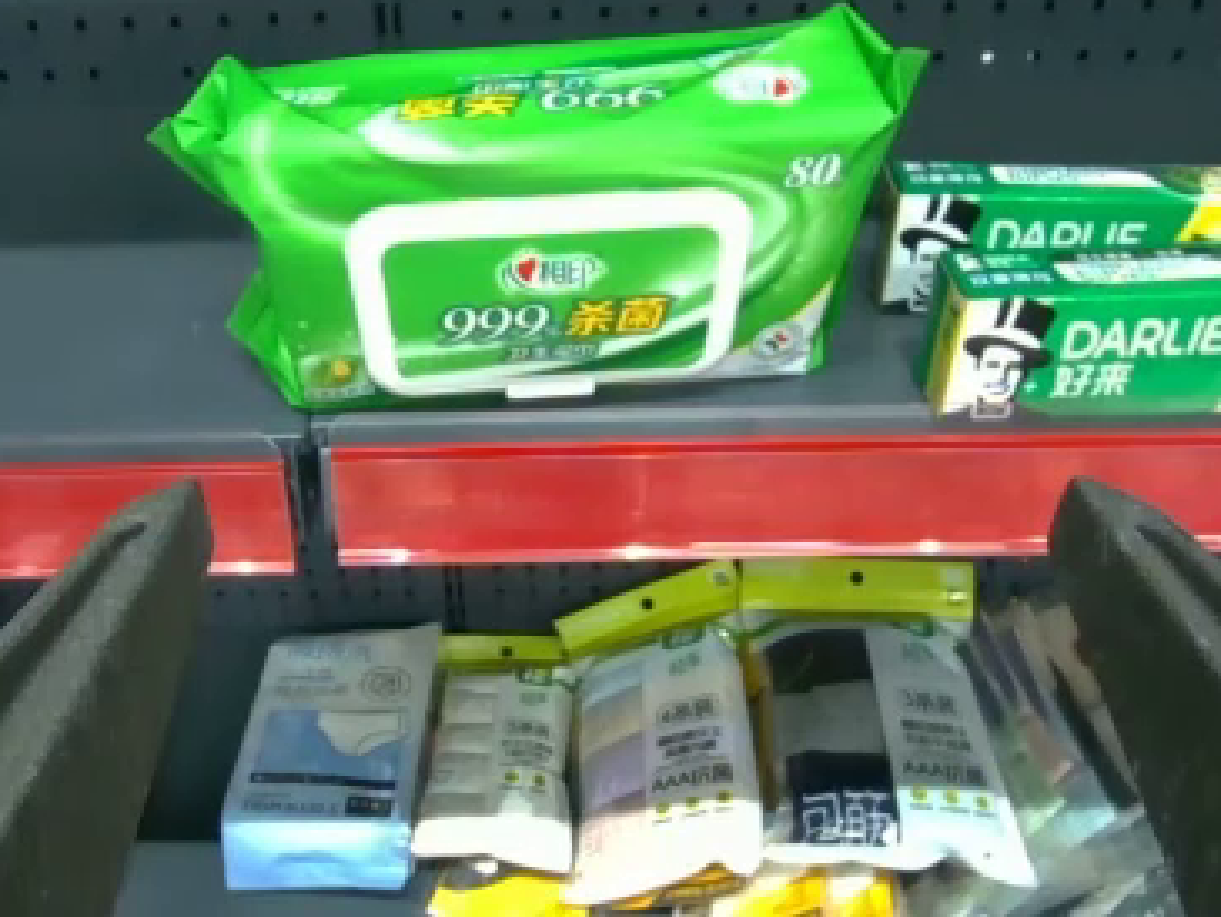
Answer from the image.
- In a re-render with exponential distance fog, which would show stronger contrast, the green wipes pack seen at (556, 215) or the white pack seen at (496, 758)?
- the green wipes pack
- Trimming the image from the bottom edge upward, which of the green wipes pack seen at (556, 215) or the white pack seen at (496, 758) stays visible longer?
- the green wipes pack
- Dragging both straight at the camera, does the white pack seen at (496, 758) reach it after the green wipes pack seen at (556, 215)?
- yes
